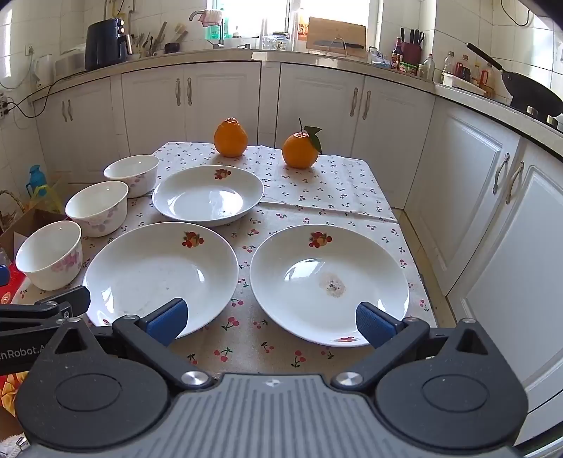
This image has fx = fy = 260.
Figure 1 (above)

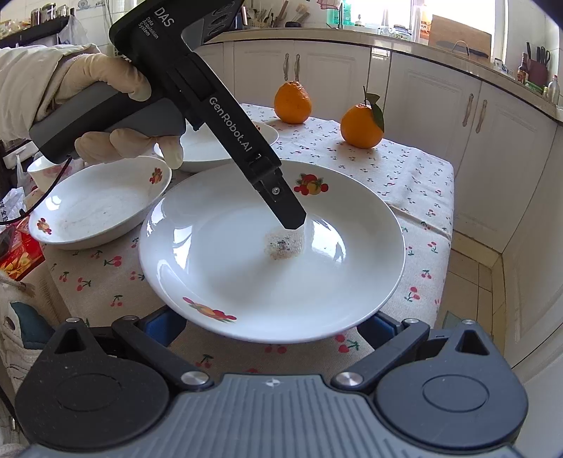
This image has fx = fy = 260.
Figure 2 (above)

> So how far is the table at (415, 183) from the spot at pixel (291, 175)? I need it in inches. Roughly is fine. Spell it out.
nine inches
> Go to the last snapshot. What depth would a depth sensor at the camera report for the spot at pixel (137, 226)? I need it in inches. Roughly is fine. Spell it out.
nine inches
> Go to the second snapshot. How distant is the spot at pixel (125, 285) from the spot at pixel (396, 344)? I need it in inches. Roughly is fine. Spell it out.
eight inches
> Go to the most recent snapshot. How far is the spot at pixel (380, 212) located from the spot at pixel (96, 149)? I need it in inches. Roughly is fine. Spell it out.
eight inches
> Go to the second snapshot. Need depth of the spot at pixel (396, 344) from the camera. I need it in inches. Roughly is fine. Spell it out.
three inches
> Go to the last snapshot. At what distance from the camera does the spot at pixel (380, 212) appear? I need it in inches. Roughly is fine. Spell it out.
seven inches
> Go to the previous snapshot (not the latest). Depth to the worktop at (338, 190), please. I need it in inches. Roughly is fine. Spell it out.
twenty inches
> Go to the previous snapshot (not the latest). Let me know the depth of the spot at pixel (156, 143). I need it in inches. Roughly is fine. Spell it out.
forty-nine inches
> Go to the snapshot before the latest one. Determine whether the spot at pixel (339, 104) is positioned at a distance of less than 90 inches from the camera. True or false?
true
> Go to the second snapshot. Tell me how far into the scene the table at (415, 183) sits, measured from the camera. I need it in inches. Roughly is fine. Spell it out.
thirteen inches
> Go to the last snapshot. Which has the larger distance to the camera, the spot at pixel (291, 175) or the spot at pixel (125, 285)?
the spot at pixel (291, 175)
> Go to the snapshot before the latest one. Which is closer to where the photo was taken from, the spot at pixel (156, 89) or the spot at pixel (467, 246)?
the spot at pixel (467, 246)
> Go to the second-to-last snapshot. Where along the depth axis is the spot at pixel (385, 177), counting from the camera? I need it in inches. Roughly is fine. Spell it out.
forty-nine inches
